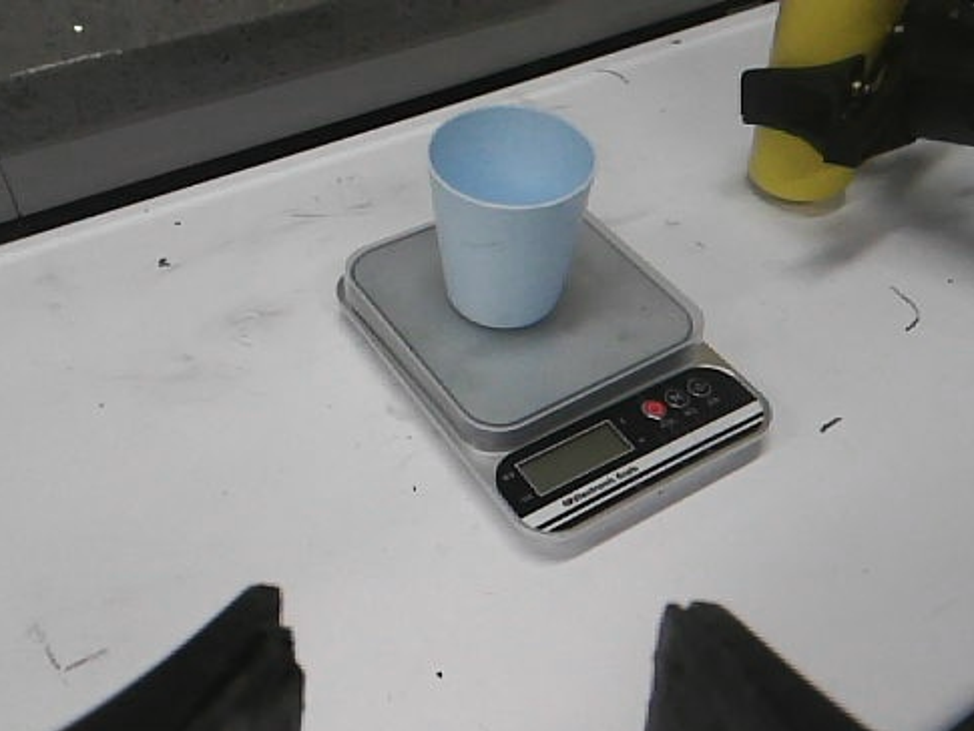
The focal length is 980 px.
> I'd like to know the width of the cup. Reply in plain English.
To fit around the cup, the fingers should spread 63 millimetres.
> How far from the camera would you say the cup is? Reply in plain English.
The cup appears at a camera distance of 466 millimetres.
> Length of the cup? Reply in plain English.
Measured along its longest side, the cup is about 100 millimetres.
